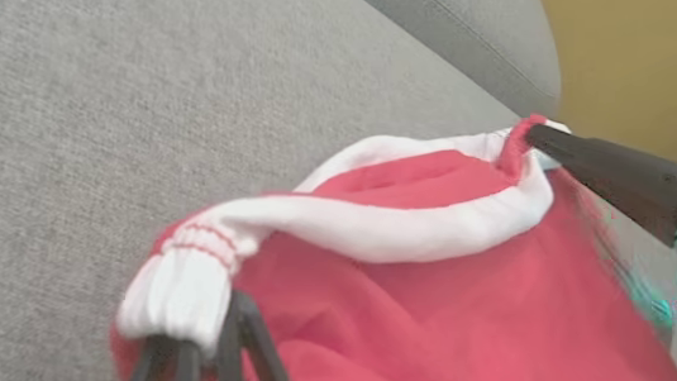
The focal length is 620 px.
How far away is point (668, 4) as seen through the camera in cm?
79.8

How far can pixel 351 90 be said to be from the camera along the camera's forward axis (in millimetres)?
283

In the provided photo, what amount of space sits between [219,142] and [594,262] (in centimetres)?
16.9

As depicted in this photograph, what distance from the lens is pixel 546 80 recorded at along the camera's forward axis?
746 millimetres

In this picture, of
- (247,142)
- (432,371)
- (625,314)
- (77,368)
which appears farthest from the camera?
(625,314)

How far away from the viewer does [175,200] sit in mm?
173

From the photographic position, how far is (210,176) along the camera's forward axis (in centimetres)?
18.8

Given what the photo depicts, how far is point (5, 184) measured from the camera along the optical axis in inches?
5.36

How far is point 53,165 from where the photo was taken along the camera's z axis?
0.149 metres

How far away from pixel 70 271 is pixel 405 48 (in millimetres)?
267

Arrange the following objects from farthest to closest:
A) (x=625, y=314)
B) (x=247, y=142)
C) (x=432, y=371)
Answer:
(x=625, y=314), (x=247, y=142), (x=432, y=371)

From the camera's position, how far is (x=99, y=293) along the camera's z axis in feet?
0.463

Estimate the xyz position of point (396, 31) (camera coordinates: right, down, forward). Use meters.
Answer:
(0.031, -0.089, 0.373)

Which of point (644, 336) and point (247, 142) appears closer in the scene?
point (247, 142)

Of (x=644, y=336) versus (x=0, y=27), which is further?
(x=644, y=336)

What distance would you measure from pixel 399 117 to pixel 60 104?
0.573 ft

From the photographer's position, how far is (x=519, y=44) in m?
0.707

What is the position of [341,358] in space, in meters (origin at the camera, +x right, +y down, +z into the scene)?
(0.001, 0.036, 0.133)

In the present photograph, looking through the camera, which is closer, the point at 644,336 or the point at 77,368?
the point at 77,368

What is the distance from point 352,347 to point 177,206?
65mm

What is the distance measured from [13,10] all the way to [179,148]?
61mm

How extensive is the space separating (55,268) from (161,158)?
0.052 meters

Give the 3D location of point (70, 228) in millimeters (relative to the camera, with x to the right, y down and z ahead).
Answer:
(-66, 9, 143)
